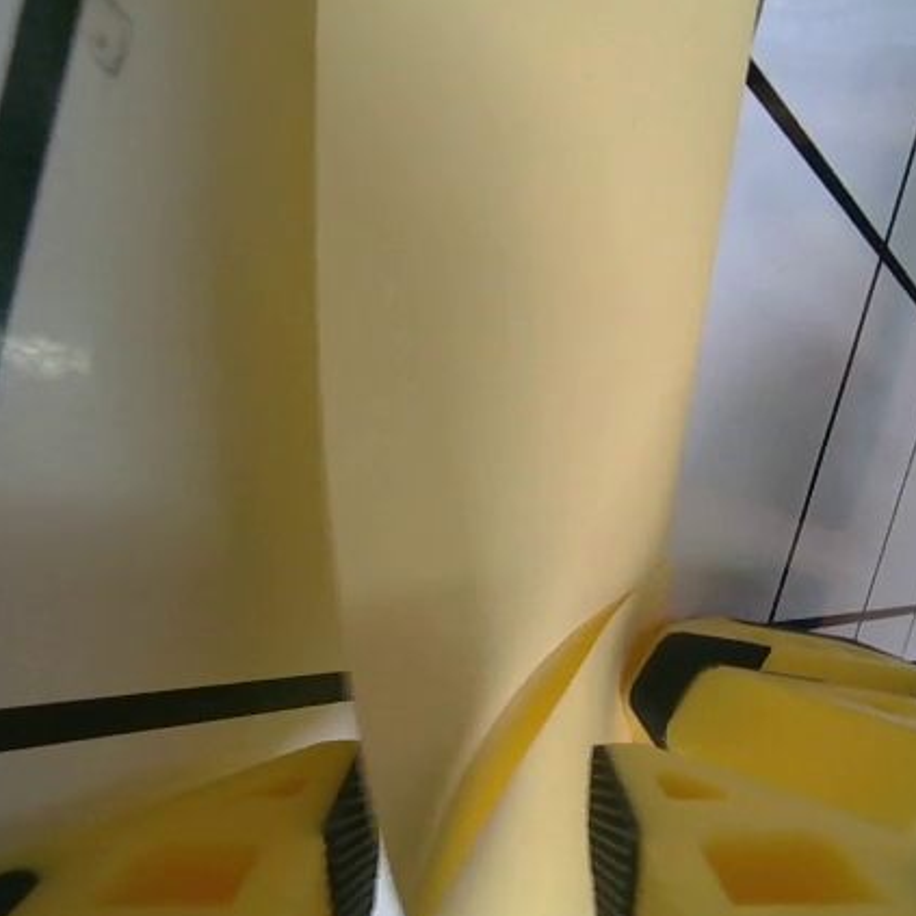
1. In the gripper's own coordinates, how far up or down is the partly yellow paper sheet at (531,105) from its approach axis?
up 0.066m
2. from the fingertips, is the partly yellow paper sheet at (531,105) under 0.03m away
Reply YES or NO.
NO
